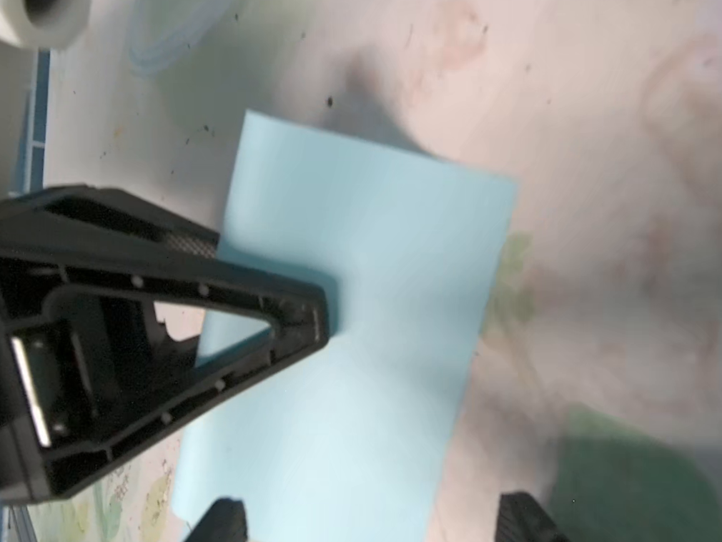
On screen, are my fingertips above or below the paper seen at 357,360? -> below
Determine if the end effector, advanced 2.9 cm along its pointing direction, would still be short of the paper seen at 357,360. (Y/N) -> Y
